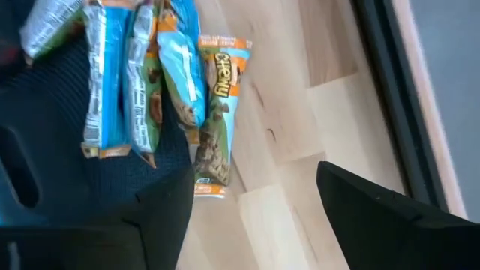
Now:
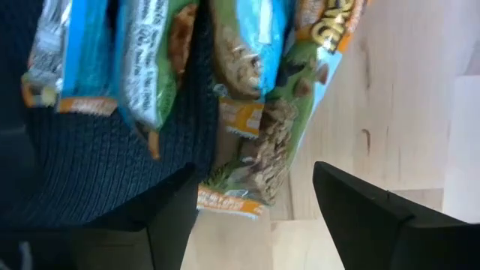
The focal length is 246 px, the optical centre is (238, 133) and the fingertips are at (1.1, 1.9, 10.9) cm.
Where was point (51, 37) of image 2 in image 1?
[93, 122]
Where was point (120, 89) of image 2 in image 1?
[130, 138]
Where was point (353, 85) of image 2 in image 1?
[255, 105]
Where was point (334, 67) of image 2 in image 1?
[232, 102]
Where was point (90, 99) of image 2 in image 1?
[116, 148]
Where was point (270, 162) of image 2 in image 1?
[213, 157]
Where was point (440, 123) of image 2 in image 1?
[308, 115]
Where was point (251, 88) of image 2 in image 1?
[192, 123]
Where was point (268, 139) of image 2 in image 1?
[208, 145]
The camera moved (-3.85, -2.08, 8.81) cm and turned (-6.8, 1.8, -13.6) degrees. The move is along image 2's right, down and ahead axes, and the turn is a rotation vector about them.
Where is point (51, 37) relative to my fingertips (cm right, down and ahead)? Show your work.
In image 1: (93, 122)
Lens distortion: small
Without the rotation = (93, 122) rotated by (6.8, -1.8, 13.6) degrees = (90, 56)
Disparity in x = 90 - 51 = 39 px
Pixels from centre = 90 - 238 = -148 px
Depth = (focal length * move right - pixels from centre * move ahead) / disparity = (246 * (-3.85) - (-148) * 8.81) / 39 = (-947.1 - (-1303.88)) / 39 = 356.78 / 39 = 9.1 cm
Right of the camera = (x - centre x) * depth / focal length = (51 - 238) * 9.1 / 246 = -6.9 cm
Down from the camera = (y - centre y) * depth / focal length = (37 - 133) * 9.1 / 246 = -3.6 cm
Offset = (right, down, depth) - fingertips = (-6.9, -3.6, 9.1) - (1.1, 1.9, 10.9) = (-8.0, -5.5, -1.8) cm
Would closing now pinch that exact spot? no
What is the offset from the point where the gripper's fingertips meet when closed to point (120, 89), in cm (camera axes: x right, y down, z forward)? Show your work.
In image 1: (130, 138)
Lens distortion: small
Without the rotation = (130, 138) rotated by (6.8, -1.8, 13.6) degrees = (125, 82)
Disparity in y = 82 - 89 = -7 px, too small to triangulate
Depth by eye: about 9.1 cm
Right of the camera = (x - centre x) * depth / focal length = (120 - 238) * 9.1 / 246 = -4.4 cm
Down from the camera = (y - centre y) * depth / focal length = (89 - 133) * 9.1 / 246 = -1.6 cm
Offset = (right, down, depth) - fingertips = (-4.4, -1.6, 9.1) - (1.1, 1.9, 10.9) = (-5.5, -3.5, -1.8) cm
Would closing now pinch that exact spot? no
